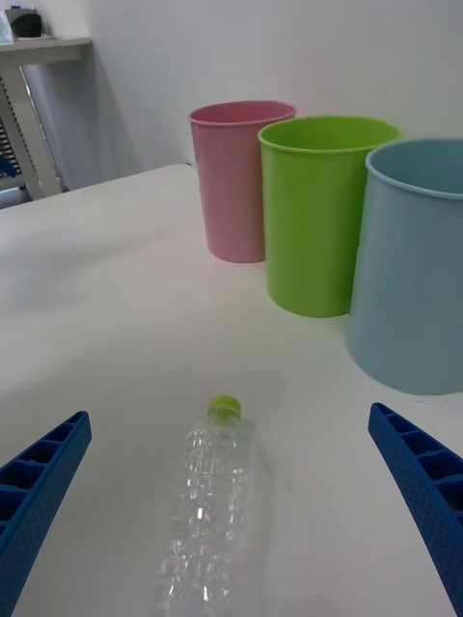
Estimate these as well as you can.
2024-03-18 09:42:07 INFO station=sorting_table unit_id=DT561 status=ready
How far is the shelf at (40, 44) from me, looking through this camera, in cm? Digits only.
Answer:
139.8
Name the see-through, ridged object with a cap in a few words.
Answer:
A clear bottle
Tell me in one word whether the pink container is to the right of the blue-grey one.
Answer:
No
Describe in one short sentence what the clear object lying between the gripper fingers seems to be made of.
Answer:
It seems to be made of clear plastic.
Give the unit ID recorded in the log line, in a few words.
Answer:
DT561
What distance separates the spot at (335, 575) from the camera, in cm? Digits only.
Answer:
28.1
